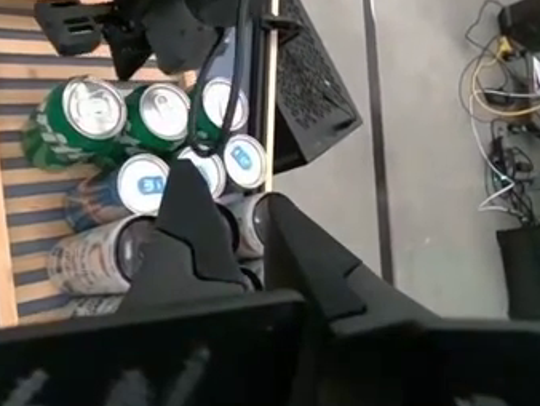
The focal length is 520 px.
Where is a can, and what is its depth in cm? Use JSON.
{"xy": [79, 119], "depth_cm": 41.2}
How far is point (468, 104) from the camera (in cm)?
282.9
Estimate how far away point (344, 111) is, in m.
1.243
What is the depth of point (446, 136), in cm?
260.5
